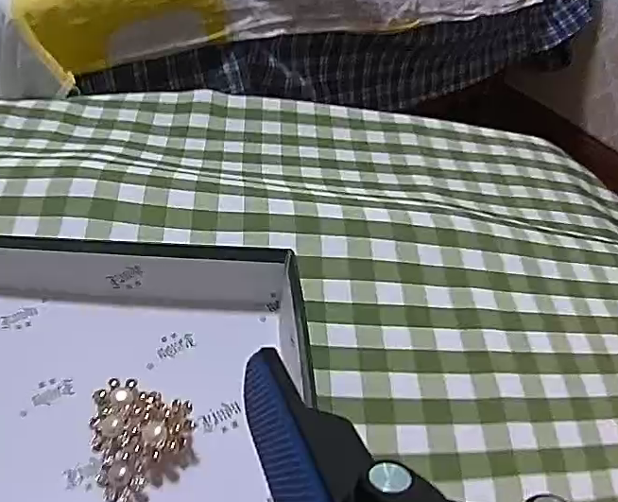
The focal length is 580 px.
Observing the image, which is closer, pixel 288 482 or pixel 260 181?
pixel 288 482

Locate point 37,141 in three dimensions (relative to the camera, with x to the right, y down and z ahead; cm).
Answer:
(-19.5, -8.1, 38.2)

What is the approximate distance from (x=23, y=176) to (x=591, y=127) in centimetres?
156.5

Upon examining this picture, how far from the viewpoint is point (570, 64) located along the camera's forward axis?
4.738ft

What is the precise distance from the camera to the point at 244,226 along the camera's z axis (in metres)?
0.317

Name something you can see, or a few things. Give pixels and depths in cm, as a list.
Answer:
- worktop [465, 257]: 33.4 cm
- tray [30, 257]: 24.7 cm
- brooch [141, 437]: 20.7 cm

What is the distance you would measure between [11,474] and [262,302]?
5.44 inches

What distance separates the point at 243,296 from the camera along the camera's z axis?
0.898 ft

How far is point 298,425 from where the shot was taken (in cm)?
9.1

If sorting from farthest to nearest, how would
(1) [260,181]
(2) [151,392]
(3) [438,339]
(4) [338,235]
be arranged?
1. (1) [260,181]
2. (4) [338,235]
3. (3) [438,339]
4. (2) [151,392]

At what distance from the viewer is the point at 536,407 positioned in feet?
0.867

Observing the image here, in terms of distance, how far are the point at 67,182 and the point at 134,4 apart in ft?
0.817

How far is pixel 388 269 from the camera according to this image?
31.5 cm

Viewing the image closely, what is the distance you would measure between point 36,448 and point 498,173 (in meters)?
0.391

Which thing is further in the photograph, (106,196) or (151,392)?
(106,196)

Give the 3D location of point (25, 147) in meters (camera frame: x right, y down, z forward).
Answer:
(-0.199, -0.075, 0.373)

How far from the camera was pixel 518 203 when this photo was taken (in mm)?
429

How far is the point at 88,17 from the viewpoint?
453 millimetres
